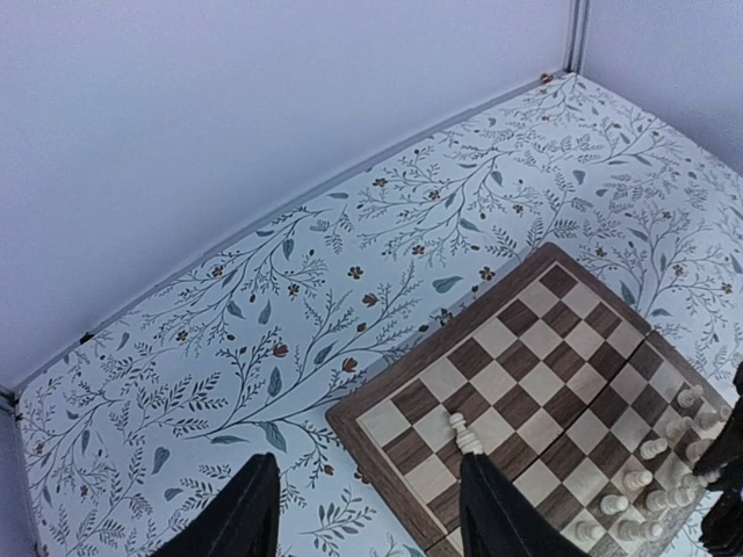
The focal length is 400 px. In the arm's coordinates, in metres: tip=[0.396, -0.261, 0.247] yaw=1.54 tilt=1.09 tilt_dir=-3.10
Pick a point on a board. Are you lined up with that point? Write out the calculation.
Board: pixel (558, 376)
Where the gripper would land if it went straight down: (407, 508)
Gap right in the image ≈ 0.135 m
Gap up in the image ≈ 0.098 m
Image right, in the arm's axes = (cos(yaw), sin(yaw)) = (cos(1.54), sin(1.54)) = (0.031, 1.000)
Image up, in the arm's axes = (-sin(yaw), cos(yaw)) = (-1.000, 0.031)
Move = gap right * image right + gap up * image up = 0.135 * (0.031, 1.000) + 0.098 * (-1.000, 0.031) = (-0.094, 0.138) m
New position = tip + move = (0.396, -0.261) + (-0.094, 0.138) = (0.302, -0.123) m
Length of the move = sqrt((-0.094)^2 + 0.138^2) = 0.167 m
Lined up (within 0.02 m)? 0.167 >= 0.02, so no
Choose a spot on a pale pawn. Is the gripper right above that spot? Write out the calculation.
Pale pawn: pixel (656, 447)
Where the gripper would land if it went straight down: (407, 508)
Gap right in the image ≈ 0.202 m
Gap up in the image ≈ 0.016 m
Image right, in the arm's axes = (cos(yaw), sin(yaw)) = (cos(1.54), sin(1.54)) = (0.031, 1.000)
Image up, in the arm's axes = (-sin(yaw), cos(yaw)) = (-1.000, 0.031)
Move = gap right * image right + gap up * image up = 0.202 * (0.031, 1.000) + 0.016 * (-1.000, 0.031) = (-0.010, 0.202) m
New position = tip + move = (0.396, -0.261) + (-0.010, 0.202) = (0.386, -0.059) m
Length of the move = sqrt((-0.010)^2 + 0.202^2) = 0.202 m
Lined up (within 0.02 m)? 0.202 >= 0.02, so no
